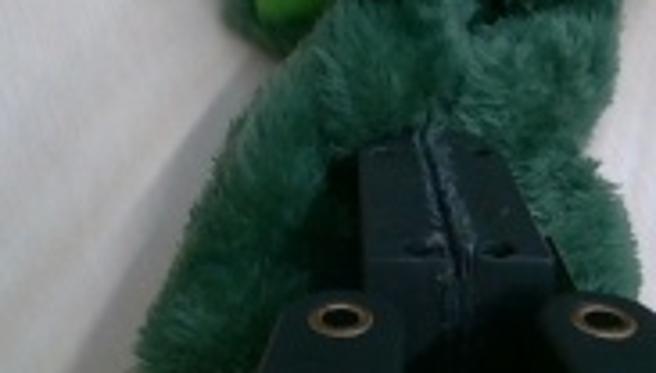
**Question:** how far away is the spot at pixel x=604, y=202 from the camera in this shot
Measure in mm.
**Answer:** 98

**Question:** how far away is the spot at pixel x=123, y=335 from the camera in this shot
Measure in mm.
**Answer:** 100

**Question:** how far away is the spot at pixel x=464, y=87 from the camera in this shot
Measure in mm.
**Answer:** 96

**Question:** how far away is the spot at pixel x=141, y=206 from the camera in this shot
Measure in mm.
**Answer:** 110

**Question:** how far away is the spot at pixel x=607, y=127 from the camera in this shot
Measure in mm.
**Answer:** 133

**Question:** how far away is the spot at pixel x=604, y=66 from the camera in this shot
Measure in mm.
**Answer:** 101

